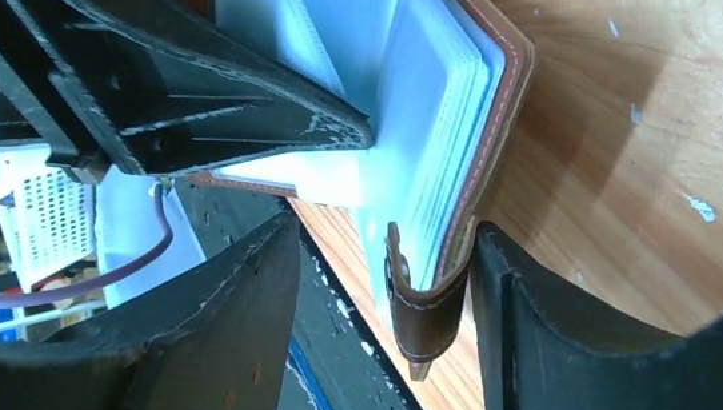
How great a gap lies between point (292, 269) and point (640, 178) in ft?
0.282

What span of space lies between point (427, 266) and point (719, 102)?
76mm

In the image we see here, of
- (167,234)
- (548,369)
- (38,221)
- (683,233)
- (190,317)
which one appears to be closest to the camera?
(548,369)

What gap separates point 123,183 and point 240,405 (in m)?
0.647

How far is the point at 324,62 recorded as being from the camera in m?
0.175

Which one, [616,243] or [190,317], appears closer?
[190,317]

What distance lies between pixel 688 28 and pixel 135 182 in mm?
605

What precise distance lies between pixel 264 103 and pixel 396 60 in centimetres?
4.5

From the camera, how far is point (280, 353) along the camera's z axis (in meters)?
0.129

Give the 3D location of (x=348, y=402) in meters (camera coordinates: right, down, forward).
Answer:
(-0.005, 0.093, 0.282)

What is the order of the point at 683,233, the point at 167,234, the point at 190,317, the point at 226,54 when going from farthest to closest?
the point at 167,234, the point at 226,54, the point at 683,233, the point at 190,317

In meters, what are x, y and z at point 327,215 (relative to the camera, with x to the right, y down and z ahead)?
(-0.015, 0.005, 0.271)

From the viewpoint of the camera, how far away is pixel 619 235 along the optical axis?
13.9 cm

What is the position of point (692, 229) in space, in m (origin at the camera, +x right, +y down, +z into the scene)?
(0.074, 0.006, 0.123)

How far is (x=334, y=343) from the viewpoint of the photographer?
0.286m

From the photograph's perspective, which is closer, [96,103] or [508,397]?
[508,397]

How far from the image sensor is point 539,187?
15.9cm

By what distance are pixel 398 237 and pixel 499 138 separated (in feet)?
0.133

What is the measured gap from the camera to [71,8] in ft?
0.504

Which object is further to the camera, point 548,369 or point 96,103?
point 96,103

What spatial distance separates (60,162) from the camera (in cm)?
19.7

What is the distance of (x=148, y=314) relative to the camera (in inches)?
3.42

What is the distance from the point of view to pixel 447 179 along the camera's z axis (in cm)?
13.7
